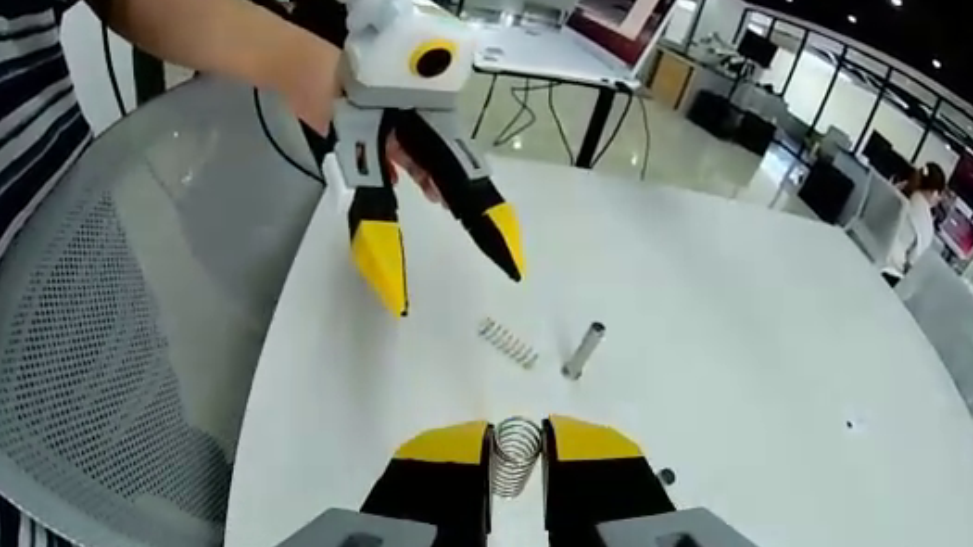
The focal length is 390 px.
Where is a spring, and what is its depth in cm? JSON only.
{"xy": [492, 330], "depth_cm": 31.8}
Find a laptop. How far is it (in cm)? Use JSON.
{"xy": [619, 17], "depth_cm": 58.5}
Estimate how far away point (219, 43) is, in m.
0.190
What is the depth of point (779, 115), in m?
3.930
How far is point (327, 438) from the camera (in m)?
0.214
